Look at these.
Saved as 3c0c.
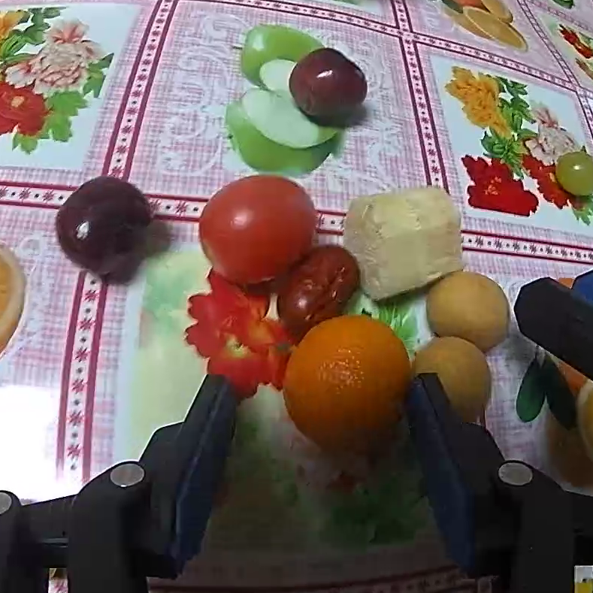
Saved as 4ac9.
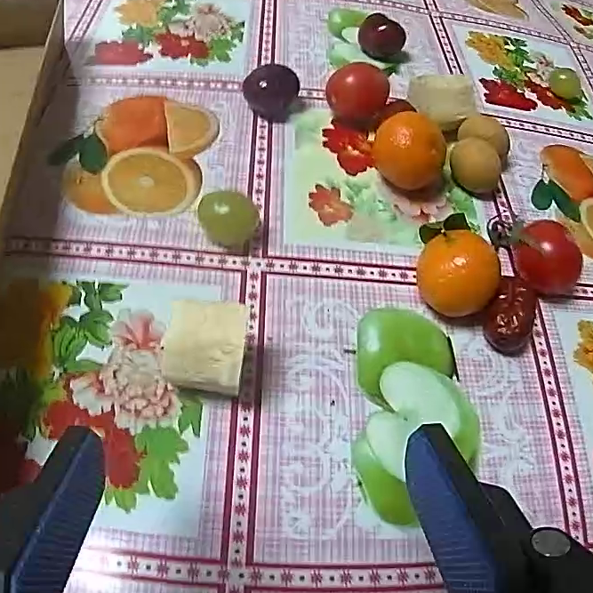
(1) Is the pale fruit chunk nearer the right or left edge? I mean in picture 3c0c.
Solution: Right
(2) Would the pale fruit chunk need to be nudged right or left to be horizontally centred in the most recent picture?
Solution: Right
